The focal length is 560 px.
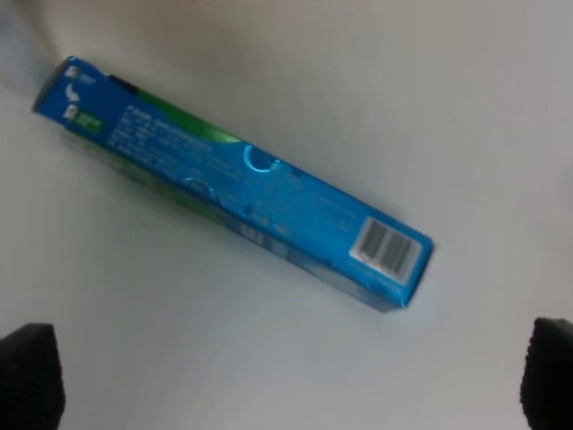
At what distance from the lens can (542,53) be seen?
44.8 centimetres

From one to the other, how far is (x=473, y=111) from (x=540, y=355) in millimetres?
342

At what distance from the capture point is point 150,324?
1.185 ft

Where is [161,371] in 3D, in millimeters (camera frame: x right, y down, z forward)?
(-78, 98, 354)

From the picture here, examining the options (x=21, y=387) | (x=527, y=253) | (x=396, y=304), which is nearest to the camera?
(x=21, y=387)

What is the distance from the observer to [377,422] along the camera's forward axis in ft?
1.166

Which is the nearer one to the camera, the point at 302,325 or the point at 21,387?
the point at 21,387

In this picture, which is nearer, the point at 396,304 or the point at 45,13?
the point at 396,304

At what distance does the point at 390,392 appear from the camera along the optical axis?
36.1 centimetres

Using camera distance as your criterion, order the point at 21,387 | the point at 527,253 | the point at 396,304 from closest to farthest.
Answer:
1. the point at 21,387
2. the point at 396,304
3. the point at 527,253

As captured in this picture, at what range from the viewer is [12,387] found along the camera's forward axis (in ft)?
0.310

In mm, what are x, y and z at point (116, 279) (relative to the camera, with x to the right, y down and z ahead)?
(-110, 42, 367)

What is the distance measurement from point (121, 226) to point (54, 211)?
45mm

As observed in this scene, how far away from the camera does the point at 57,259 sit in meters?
0.368

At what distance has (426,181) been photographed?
0.406m

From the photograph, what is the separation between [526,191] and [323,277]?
6.64 inches

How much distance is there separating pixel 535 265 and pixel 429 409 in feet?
0.412

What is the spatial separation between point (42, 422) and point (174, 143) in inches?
9.53

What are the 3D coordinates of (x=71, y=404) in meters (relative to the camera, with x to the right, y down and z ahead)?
(-0.130, 0.115, 0.345)

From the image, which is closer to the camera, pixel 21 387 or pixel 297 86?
pixel 21 387

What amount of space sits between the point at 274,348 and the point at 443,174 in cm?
17.4

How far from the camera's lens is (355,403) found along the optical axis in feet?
1.173

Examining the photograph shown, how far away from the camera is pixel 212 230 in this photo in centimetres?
38.1
